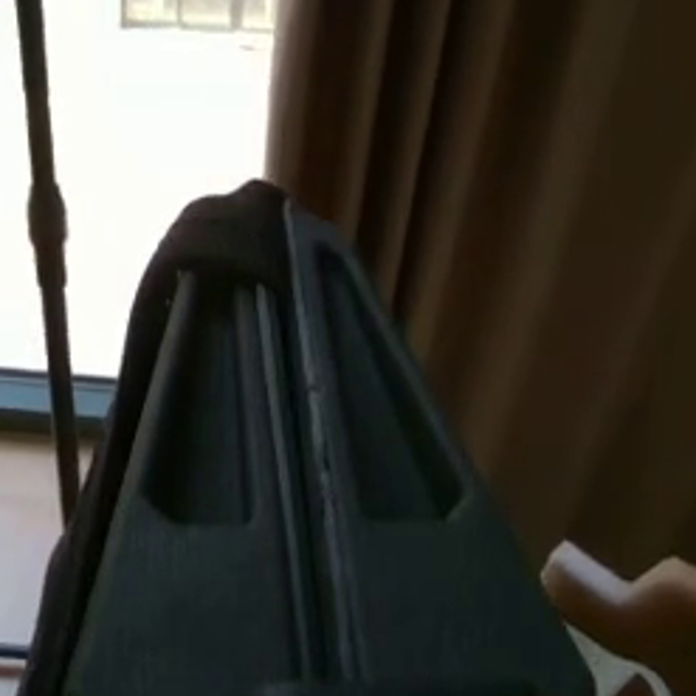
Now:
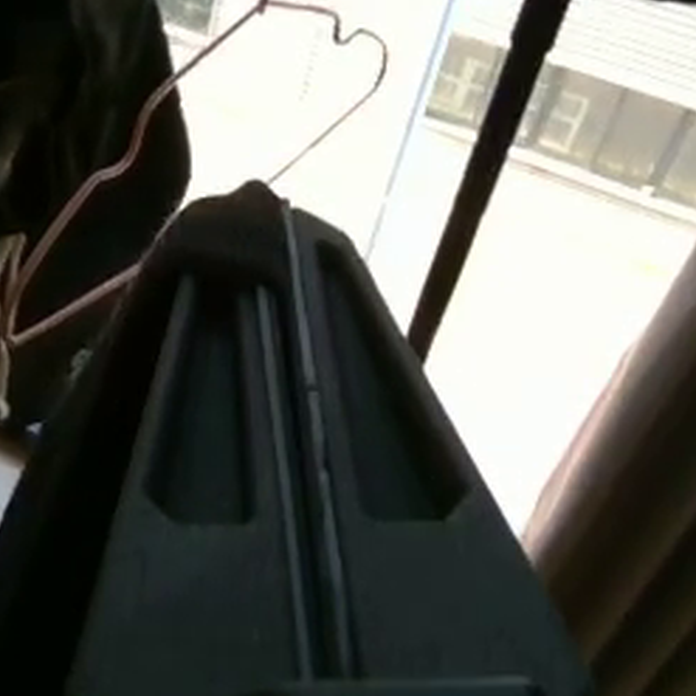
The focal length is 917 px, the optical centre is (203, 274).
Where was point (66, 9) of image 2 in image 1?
out of view
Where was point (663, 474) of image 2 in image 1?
[318, 171]
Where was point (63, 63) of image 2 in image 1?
out of view
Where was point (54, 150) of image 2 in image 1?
out of view
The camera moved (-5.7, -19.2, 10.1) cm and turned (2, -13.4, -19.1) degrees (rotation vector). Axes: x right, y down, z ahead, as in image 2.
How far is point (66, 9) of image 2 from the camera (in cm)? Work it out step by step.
Match in image 1: out of view, so can't triangulate
Depth ≈ 65.2 cm
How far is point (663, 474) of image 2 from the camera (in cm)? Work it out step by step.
Match in image 1: (318, 171)
Lens distortion: small
Without the rotation = (318, 171) rotated by (-2, 13.4, 19.1) degrees = (567, 280)
Disparity in y = 280 - 474 = -194 px
Pixels from centre = 280 - 274 = 6 px
Depth = (focal length * move down - pixels from centre * move ahead) / disparity = (917 * (-19.2) - 6 * 10.1) / (-194) = (-17606.4 - 60.6) / (-194) = -17667 / (-194) = 91.1 cm
